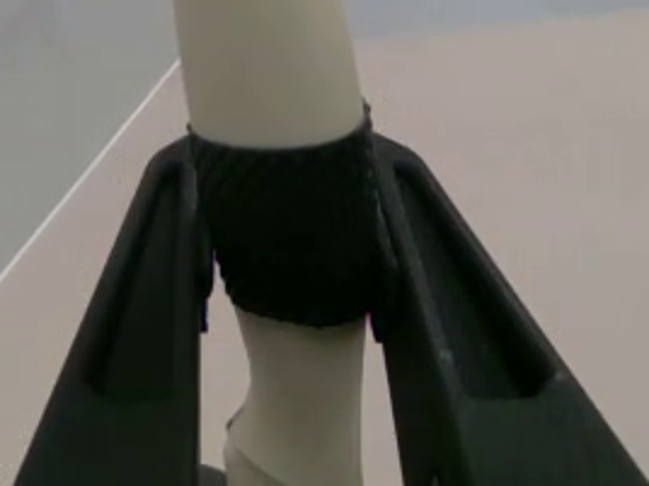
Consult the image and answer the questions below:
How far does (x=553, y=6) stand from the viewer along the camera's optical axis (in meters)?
2.076

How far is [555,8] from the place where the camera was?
6.815 feet

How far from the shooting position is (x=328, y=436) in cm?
12.2

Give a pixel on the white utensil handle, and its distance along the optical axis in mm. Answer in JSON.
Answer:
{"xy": [265, 35], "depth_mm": 87}

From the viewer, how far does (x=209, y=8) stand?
87 mm

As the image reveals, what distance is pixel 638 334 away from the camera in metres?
0.528

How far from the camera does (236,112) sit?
9.1 cm

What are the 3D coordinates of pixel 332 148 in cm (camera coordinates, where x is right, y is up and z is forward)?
(0.1, 1.1, 9.3)

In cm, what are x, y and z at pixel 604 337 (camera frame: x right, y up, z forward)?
(17.4, -5.9, 52.8)

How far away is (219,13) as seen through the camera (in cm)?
8.7

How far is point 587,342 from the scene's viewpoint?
525 mm
